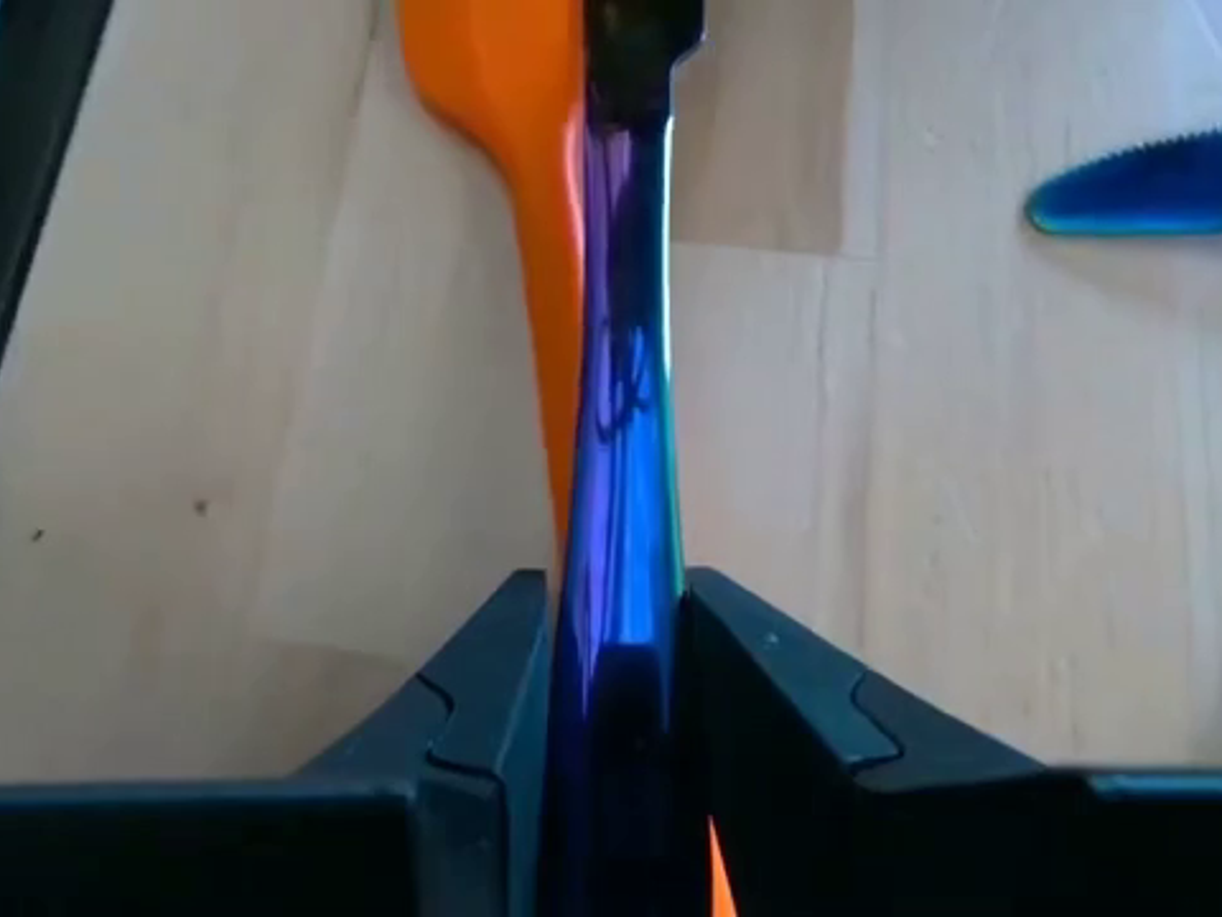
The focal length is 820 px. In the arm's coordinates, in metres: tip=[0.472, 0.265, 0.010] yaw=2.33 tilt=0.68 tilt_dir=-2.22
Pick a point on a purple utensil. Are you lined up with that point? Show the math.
Purple utensil: pixel (619, 436)
Spot straight below the gripper: (621, 597)
Offset right in the picture: about 0.001 m
Offset up in the picture: about 0.017 m
Picture right, in the arm's axes = (cos(yaw), sin(yaw)) = (cos(2.33), sin(2.33)) = (-0.688, 0.725)
Picture up, in the arm's axes = (-sin(yaw), cos(yaw)) = (-0.725, -0.688)
Move = offset right * picture right + offset up * picture up = 0.001 * (-0.688, 0.725) + 0.017 * (-0.725, -0.688) = (-0.013, -0.011) m
Goal = tip + move = (0.472, 0.265) + (-0.013, -0.011) = (0.459, 0.254) m
Length of the move = sqrt((-0.013)^2 + (-0.011)^2) = 0.017 m
Lined up (within 0.02 m)? 0.017 < 0.02, so yes
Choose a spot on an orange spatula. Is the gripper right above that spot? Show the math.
Orange spatula: pixel (515, 128)
Spot straight below the gripper: (621, 597)
Offset right in the picture: about -0.013 m
Offset up in the picture: about 0.066 m
Picture right, in the arm's axes = (cos(yaw), sin(yaw)) = (cos(2.33), sin(2.33)) = (-0.688, 0.725)
Picture up, in the arm's axes = (-sin(yaw), cos(yaw)) = (-0.725, -0.688)
Move = offset right * picture right + offset up * picture up = -0.013 * (-0.688, 0.725) + 0.066 * (-0.725, -0.688) = (-0.039, -0.055) m
Goal = tip + move = (0.472, 0.265) + (-0.039, -0.055) = (0.433, 0.210) m
Length of the move = sqrt((-0.039)^2 + (-0.055)^2) = 0.067 m
Lined up (within 0.02 m)? 0.067 >= 0.02, so no
